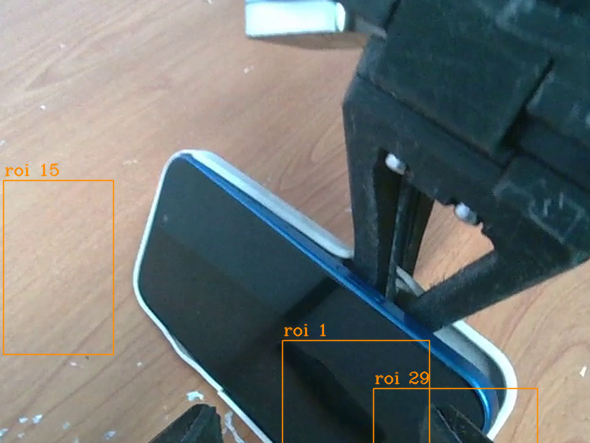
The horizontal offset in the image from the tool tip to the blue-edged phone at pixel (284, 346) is 13 millimetres to the left.
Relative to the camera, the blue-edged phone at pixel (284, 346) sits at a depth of 157 millimetres.
